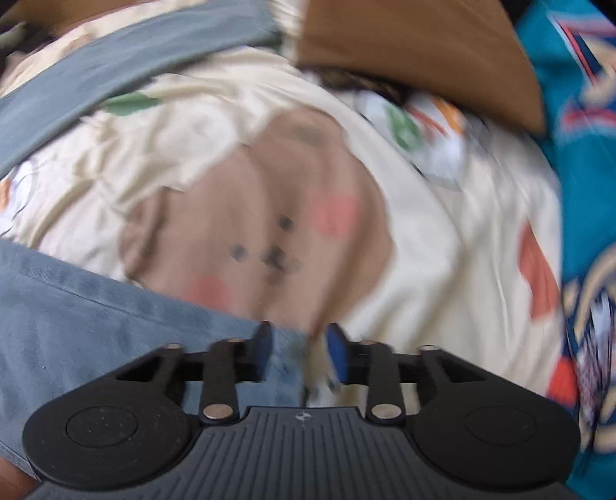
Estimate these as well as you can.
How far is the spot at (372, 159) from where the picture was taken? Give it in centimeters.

19.3

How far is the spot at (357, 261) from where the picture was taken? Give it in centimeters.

17.8

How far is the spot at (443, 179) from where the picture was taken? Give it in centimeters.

18.8

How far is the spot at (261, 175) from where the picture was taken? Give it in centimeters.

19.8

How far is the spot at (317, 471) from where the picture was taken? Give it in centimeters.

4.1

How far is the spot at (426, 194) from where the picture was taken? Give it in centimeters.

18.2

